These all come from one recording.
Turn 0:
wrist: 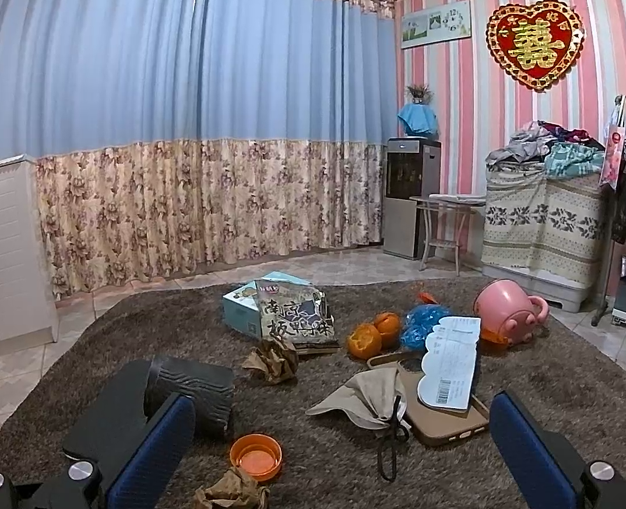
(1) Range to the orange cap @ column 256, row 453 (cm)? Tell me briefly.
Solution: 25.0 cm or so.
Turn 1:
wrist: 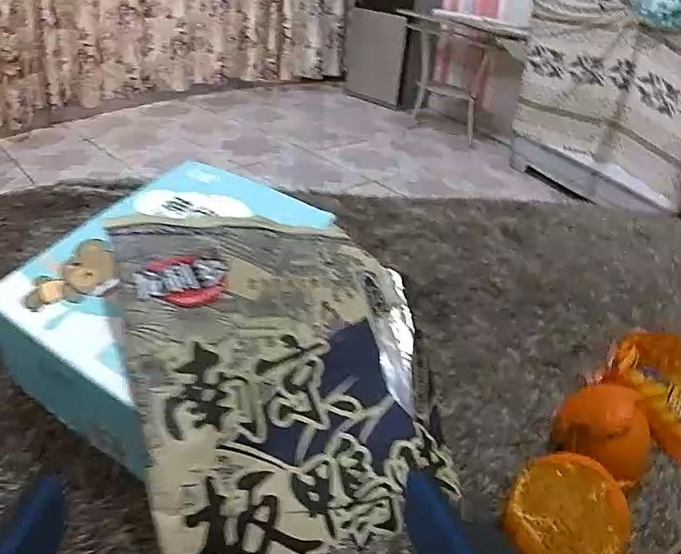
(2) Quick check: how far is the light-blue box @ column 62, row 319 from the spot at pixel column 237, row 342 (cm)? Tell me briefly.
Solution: About 5.0 cm.
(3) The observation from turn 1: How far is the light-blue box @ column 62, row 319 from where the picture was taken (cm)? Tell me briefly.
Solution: 12.8 cm.
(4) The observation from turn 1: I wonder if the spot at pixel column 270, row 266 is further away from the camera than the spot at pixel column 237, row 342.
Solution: Yes
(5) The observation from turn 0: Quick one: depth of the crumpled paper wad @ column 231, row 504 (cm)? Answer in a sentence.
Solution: I'd estimate 17.2 cm.
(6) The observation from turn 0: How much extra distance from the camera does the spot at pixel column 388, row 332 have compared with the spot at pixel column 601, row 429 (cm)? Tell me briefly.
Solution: Around 19.4 cm, I think.
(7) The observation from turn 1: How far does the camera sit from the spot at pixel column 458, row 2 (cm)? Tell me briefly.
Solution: Roughly 242.9 cm from the viewpoint.
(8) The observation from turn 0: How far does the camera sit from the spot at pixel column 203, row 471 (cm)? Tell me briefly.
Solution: Looks like 23.1 cm.
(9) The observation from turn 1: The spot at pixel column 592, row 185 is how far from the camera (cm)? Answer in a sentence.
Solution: The spot at pixel column 592, row 185 sits about 184.9 cm away.
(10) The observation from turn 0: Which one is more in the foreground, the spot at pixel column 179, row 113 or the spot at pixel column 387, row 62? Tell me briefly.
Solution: Going with the spot at pixel column 179, row 113.
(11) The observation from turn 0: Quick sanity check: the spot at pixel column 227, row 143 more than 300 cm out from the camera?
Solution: No
